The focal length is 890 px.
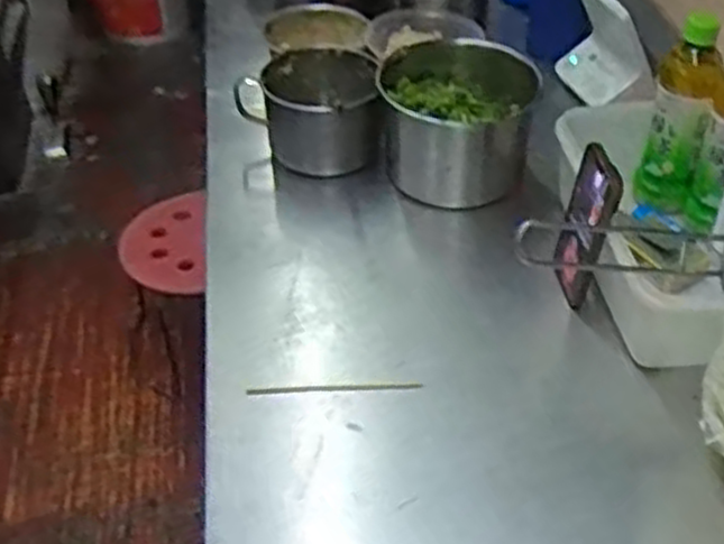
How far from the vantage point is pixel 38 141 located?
1.905 m

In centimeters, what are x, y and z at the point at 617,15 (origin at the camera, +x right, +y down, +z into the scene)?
(29.6, -29.7, 102.2)

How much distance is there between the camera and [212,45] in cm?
118.2

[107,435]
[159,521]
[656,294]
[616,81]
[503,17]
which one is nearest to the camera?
[656,294]

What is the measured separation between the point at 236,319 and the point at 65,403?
99.2 centimetres

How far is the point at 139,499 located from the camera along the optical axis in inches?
61.24

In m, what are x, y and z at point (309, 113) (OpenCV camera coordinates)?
(-0.051, -0.159, 0.926)

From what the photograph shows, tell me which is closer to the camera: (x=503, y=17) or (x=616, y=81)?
(x=616, y=81)

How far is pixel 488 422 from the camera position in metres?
0.735

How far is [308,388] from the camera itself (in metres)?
0.770

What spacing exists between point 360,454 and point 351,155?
0.356 metres

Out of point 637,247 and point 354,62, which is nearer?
point 637,247

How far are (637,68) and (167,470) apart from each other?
1.040 meters

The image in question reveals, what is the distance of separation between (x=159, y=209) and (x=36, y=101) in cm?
45.9

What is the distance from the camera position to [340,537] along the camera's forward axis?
659 millimetres

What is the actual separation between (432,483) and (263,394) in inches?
6.76

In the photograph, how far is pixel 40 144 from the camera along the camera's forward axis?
193.3 centimetres

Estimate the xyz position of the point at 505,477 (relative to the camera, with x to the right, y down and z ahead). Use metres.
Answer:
(0.112, 0.160, 0.678)

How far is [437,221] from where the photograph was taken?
942mm

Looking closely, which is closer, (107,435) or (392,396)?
(392,396)

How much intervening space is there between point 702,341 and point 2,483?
4.234ft

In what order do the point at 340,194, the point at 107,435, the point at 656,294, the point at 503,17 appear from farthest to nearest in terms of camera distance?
the point at 107,435, the point at 503,17, the point at 340,194, the point at 656,294

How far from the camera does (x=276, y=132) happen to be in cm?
95.2
